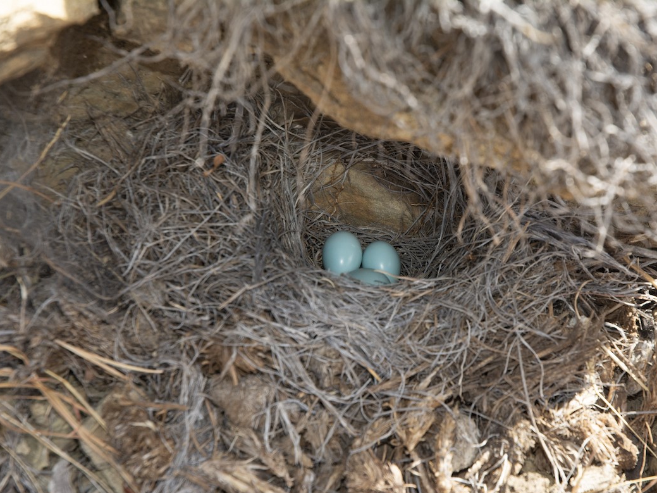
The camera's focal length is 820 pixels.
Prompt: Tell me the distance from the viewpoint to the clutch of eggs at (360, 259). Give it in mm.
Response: That's 362 mm.

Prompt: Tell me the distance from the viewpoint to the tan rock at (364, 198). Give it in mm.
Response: That's 384 mm.

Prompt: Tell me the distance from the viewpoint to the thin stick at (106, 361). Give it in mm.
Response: That's 296 mm.

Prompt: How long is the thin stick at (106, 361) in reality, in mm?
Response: Around 41 mm, longest side.

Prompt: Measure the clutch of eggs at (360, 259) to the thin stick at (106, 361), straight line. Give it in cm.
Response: Around 11.8 cm.

